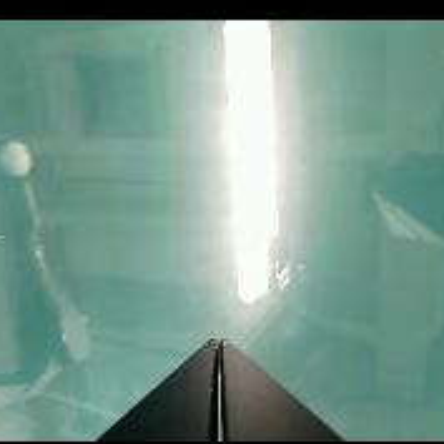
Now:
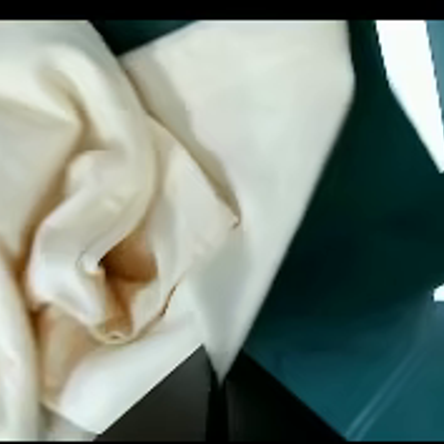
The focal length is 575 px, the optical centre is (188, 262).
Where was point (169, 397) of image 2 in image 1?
on the gripper
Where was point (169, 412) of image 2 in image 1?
on the gripper
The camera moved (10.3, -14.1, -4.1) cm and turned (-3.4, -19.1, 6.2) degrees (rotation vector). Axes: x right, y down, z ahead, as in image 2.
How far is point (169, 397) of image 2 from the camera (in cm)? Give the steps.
In image 1: it moves with the camera, so can't triangulate
Estimated depth ≈ 12.6 cm
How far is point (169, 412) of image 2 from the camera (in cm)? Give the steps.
In image 1: it moves with the camera, so can't triangulate
Estimated depth ≈ 11.9 cm
